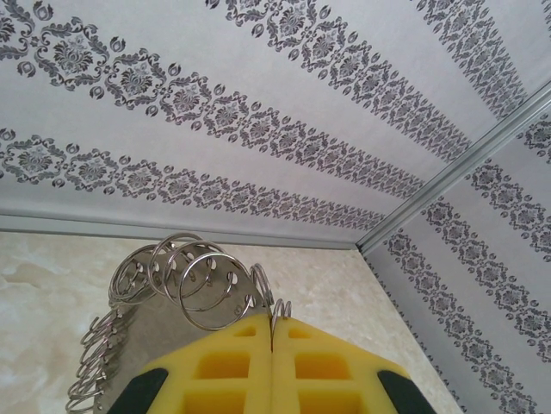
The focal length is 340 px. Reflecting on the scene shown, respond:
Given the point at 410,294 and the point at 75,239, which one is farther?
the point at 410,294

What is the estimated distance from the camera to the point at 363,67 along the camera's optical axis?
0.473 m

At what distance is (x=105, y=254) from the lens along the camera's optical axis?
43.1 centimetres

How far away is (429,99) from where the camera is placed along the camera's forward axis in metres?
0.595

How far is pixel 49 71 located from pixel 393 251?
2.840 ft

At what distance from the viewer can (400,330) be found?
76.4 centimetres

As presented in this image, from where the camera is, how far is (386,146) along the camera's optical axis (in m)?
0.654

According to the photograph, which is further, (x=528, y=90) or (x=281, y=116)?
(x=528, y=90)

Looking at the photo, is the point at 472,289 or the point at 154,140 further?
the point at 472,289

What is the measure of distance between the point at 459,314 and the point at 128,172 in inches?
31.18

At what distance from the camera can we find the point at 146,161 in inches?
17.24

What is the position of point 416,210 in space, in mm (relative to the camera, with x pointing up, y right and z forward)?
(0, 388, 894)

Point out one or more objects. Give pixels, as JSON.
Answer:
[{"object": "keyring", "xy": [202, 279]}]

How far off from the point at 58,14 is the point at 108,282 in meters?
0.282

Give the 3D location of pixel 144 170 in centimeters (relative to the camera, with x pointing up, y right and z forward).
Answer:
(5.2, -16.6, 44.8)

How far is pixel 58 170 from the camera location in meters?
0.392

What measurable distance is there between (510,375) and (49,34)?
0.972m

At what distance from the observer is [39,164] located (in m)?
0.375
